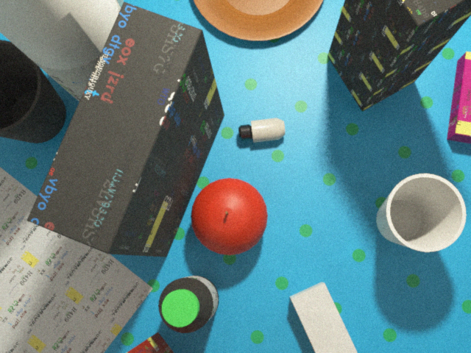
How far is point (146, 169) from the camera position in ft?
1.25

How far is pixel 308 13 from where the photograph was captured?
607 millimetres

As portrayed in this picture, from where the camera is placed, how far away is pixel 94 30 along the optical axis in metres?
0.43

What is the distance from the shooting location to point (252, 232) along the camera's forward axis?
530 mm

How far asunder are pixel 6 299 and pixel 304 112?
36.8cm

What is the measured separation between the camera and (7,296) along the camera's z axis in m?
0.59

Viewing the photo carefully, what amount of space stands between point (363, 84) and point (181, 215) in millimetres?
224

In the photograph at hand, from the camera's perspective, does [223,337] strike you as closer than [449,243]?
No

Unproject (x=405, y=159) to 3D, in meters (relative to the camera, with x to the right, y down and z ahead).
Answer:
(0.178, -0.018, 0.593)

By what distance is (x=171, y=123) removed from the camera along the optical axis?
397mm

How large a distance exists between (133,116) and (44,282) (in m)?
0.29

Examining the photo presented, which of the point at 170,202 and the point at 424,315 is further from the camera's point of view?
the point at 424,315

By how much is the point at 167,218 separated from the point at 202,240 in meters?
0.05

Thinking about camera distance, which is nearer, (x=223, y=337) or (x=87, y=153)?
(x=87, y=153)

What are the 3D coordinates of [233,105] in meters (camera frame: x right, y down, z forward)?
(-0.002, -0.076, 0.610)

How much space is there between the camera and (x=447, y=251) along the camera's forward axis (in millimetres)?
577

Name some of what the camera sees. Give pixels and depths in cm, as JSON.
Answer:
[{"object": "bottle", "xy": [188, 304], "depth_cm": 47.1}, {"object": "cup", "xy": [422, 213], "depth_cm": 57.2}]

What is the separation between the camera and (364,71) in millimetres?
529
